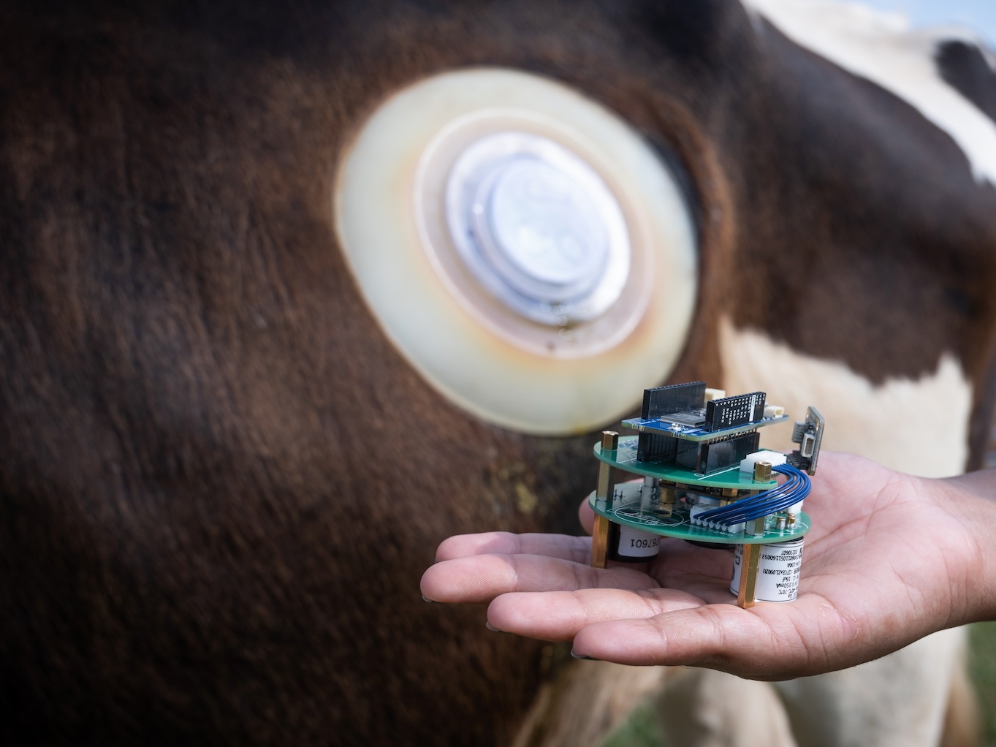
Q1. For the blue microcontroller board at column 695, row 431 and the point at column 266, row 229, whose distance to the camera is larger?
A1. The point at column 266, row 229 is further away.

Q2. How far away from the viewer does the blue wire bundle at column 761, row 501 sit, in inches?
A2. Depth: 14.3 in.

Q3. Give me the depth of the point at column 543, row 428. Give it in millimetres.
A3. Around 553 mm.

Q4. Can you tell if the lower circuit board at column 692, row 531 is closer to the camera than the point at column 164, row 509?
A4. yes

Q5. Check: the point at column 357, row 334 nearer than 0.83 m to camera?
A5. yes

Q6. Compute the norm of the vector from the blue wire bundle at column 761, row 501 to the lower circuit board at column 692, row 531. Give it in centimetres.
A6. That's roughly 2.5 cm.

